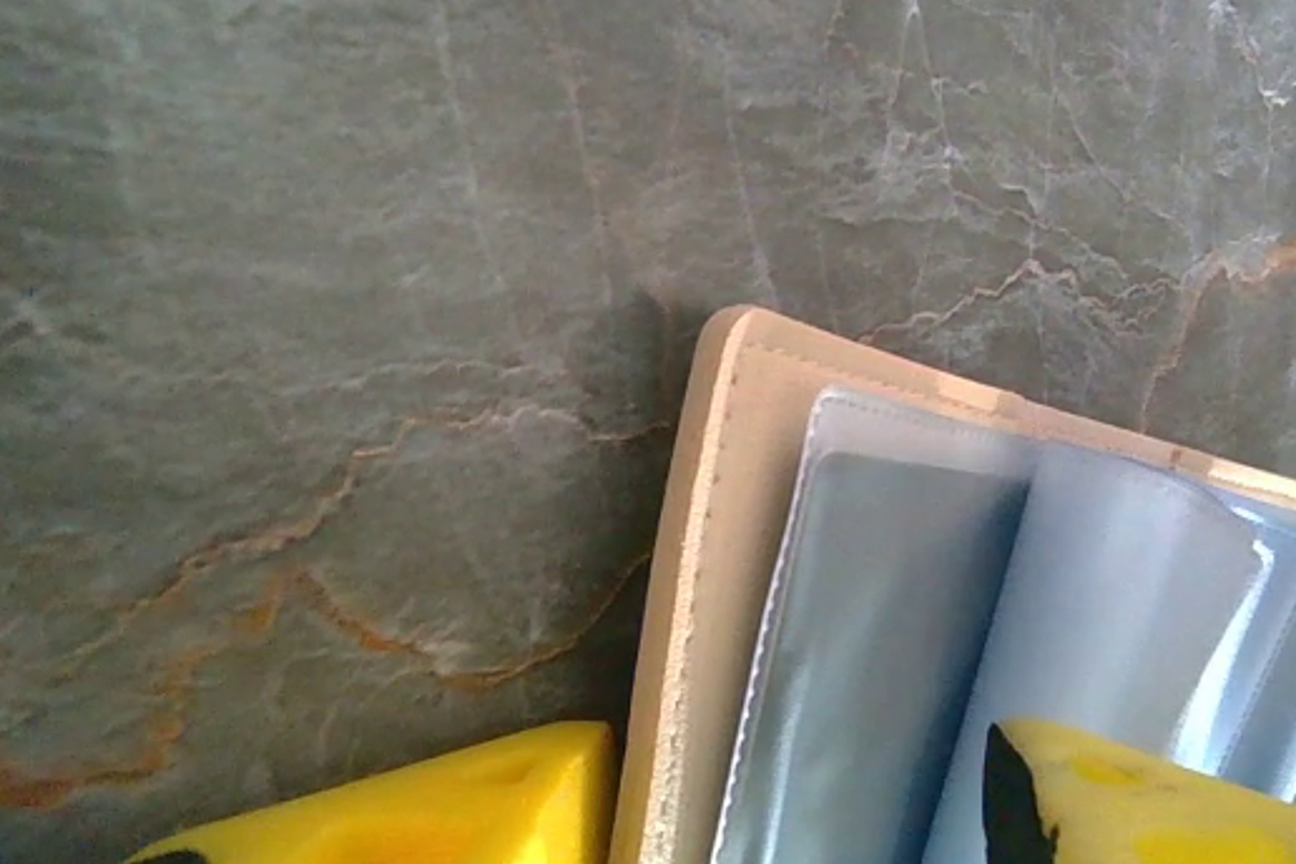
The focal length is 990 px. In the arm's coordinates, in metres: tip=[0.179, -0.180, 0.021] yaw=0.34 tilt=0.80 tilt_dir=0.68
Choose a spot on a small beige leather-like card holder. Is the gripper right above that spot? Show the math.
Small beige leather-like card holder: pixel (732, 433)
Going straight down, the gripper lands at: (752, 757)
Gap right in the image: about -0.001 m
Gap up in the image: about 0.032 m
Image right, in the arm's axes = (cos(yaw), sin(yaw)) = (cos(0.34), sin(0.34)) = (0.943, 0.333)
Image up, in the arm's axes = (-sin(yaw), cos(yaw)) = (-0.333, 0.943)
Move = gap right * image right + gap up * image up = -0.001 * (0.943, 0.333) + 0.032 * (-0.333, 0.943) = (-0.012, 0.030) m
New position = tip + move = (0.179, -0.180) + (-0.012, 0.030) = (0.167, -0.150) m
Length of the move = sqrt((-0.012)^2 + 0.030^2) = 0.032 m
Lined up (within 0.02 m)? 0.032 >= 0.02, so no
